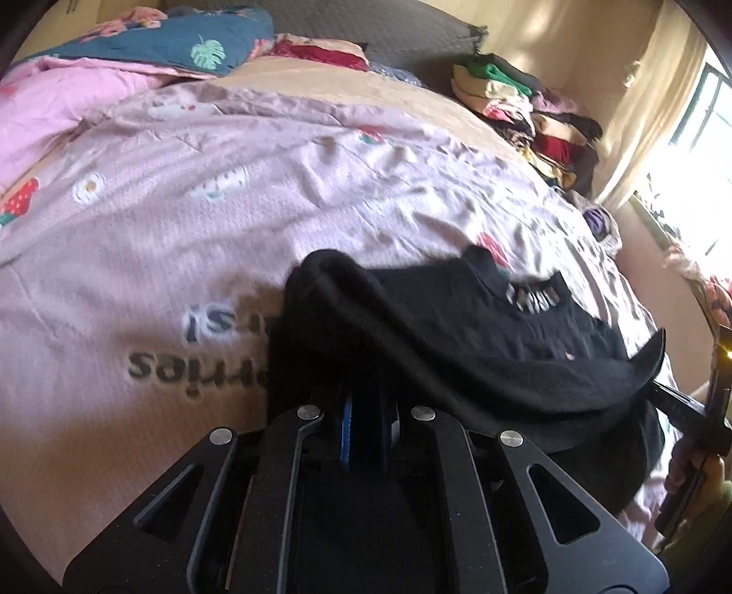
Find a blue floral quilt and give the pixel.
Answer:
(182, 41)

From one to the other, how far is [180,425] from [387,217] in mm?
230

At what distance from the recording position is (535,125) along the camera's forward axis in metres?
1.193

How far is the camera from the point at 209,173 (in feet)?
0.712

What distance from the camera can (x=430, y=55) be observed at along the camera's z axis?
127.3 centimetres

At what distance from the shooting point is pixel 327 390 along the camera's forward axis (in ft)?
0.303

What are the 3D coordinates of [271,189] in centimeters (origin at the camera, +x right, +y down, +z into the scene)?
(-8.2, -9.0, 22.7)

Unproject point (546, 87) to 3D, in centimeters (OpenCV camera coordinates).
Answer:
(124.9, -140.8, 125.0)

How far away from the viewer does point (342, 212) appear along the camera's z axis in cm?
23.8

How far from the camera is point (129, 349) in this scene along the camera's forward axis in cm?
11.3

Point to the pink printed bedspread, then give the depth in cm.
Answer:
(182, 219), 17.2 cm

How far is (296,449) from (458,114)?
4.170 feet

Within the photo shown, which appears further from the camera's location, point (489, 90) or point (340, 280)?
point (489, 90)

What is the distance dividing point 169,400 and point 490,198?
46.7 centimetres

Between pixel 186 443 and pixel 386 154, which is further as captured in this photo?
pixel 386 154

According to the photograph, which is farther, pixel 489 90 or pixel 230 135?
pixel 489 90

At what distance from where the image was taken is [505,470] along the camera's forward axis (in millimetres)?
53

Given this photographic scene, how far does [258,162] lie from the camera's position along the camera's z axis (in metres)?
0.245

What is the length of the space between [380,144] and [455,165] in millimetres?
148
